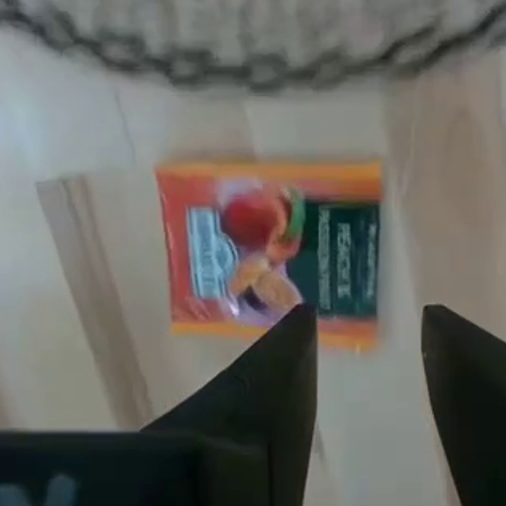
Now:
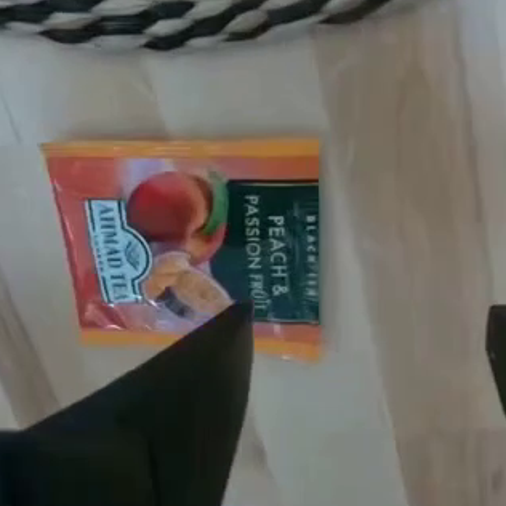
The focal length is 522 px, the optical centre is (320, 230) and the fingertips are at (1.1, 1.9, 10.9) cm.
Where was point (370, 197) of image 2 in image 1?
[422, 212]
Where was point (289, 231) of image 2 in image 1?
[353, 240]
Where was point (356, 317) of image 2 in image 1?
[407, 314]
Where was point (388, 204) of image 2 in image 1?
[437, 218]
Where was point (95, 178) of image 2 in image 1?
[196, 193]
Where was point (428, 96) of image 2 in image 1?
[472, 131]
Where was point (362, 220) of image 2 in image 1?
[415, 231]
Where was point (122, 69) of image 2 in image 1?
[224, 105]
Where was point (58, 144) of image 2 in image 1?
[167, 164]
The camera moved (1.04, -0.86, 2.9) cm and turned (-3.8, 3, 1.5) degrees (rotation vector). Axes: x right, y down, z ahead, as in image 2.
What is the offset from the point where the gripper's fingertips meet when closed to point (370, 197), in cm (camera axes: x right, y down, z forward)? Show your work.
Match in image 1: (422, 212)
Lens distortion: small
With the camera's turn undone = (422, 212) rotated by (3.8, -3, -1.5) degrees = (393, 175)
Shift in x = 393 - 370 = 23 px
Pixels from centre = 393 - 320 = 73 px
Depth = (focal length * move right - pixels from centre * move ahead) / shift = (522 * 1.04 - 73 * 2.9) / 23 = (542.88 - 211.7) / 23 = 331.18 / 23 = 14.4 cm
Right of the camera = (x - centre x) * depth / focal length = (370 - 320) * 14.4 / 522 = 1.4 cm
Down from the camera = (y - centre y) * depth / focal length = (197 - 230) * 14.4 / 522 = -0.9 cm
From the fingertips = (right, down, depth) - fingertips = (1.4, -0.9, 14.4) - (1.1, 1.9, 10.9) = (0.3, -2.8, 3.5) cm
Would the fingertips close on that exact spot? no
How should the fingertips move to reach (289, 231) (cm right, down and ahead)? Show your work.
Match in image 1: (353, 240)
Lens distortion: small
With the camera's turn undone = (353, 240) rotated by (3.8, -3, -1.5) degrees = (325, 205)
Shift in x = 325 - 289 = 36 px
Pixels from centre = 325 - 320 = 5 px
Depth = (focal length * move right - pixels from centre * move ahead) / shift = (522 * 1.04 - 5 * 2.9) / 36 = (542.88 - 14.5) / 36 = 528.38 / 36 = 14.7 cm
Right of the camera = (x - centre x) * depth / focal length = (289 - 320) * 14.7 / 522 = -0.9 cm
Down from the camera = (y - centre y) * depth / focal length = (231 - 230) * 14.7 / 522 = 0.0 cm
From the fingertips = (right, down, depth) - fingertips = (-0.9, 0.0, 14.7) - (1.1, 1.9, 10.9) = (-2.0, -1.9, 3.8) cm
Would the fingertips close on that exact spot? no
